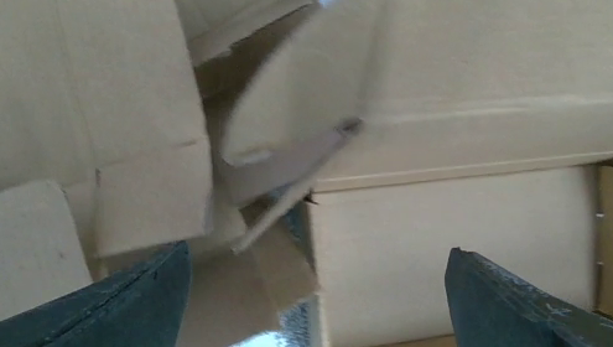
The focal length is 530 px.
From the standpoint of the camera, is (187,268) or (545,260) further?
(545,260)

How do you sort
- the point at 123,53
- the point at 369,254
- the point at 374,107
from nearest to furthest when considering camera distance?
the point at 374,107, the point at 123,53, the point at 369,254

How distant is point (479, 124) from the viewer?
0.162 m

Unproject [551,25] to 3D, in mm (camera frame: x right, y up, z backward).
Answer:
(60, 36, -130)

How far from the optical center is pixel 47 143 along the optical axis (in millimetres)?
209

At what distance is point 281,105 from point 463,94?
4.9 centimetres

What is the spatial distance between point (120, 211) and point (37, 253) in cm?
3.1

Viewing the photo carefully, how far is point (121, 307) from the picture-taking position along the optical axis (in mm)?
103

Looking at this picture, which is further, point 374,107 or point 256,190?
point 256,190

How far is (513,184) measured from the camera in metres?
0.302

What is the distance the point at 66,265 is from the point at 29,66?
0.081 meters

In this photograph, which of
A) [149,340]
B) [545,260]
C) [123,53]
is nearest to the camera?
[149,340]

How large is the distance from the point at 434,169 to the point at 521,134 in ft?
0.186

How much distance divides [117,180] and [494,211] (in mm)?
205

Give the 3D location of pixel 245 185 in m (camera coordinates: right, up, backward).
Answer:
(-0.025, -0.005, -0.219)

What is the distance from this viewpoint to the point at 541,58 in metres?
0.138

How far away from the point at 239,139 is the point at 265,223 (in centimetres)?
7.6

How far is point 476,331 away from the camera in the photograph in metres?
0.116

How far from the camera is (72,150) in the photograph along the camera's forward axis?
0.685 ft

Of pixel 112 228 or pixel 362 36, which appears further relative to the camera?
pixel 112 228

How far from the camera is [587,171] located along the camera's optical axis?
0.311 metres

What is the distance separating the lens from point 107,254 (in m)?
0.189

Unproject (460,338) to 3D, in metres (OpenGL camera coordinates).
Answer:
(0.039, -0.042, -0.131)
